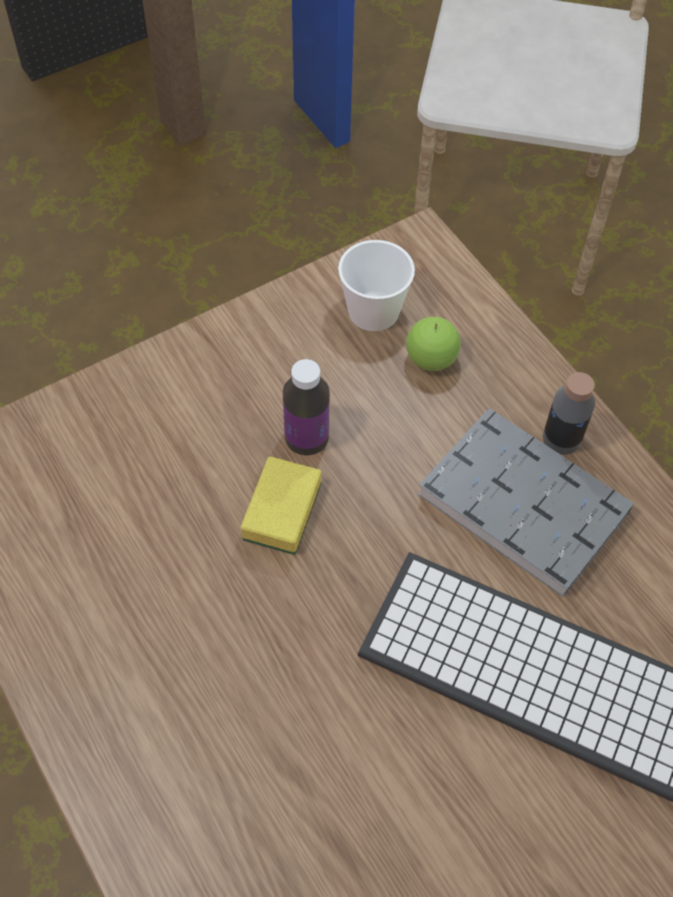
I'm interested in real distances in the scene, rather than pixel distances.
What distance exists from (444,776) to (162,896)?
29.3 centimetres

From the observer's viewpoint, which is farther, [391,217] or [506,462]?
[391,217]

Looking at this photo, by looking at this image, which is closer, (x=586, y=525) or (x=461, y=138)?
(x=586, y=525)

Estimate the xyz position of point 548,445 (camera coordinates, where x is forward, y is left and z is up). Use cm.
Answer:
(134.1, -24.6, 0.4)

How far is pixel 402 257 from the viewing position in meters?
1.398

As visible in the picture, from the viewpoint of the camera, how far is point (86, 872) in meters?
1.972

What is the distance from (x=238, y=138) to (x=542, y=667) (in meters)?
2.031

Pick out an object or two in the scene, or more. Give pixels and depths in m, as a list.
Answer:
- keyboard [528, 671]: 1.184 m
- book [526, 500]: 1.282 m

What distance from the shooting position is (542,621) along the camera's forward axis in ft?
3.989

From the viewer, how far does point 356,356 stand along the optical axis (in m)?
1.410

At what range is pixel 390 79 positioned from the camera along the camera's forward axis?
3.017 meters

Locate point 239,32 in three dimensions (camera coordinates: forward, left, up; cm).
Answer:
(310.4, 26.0, 111.7)

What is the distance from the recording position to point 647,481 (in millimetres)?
1323

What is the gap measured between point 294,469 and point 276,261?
147.5cm

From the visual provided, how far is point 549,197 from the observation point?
2806 millimetres

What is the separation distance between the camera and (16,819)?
6.614 feet

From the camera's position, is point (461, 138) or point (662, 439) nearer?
point (662, 439)

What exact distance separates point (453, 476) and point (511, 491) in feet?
0.217
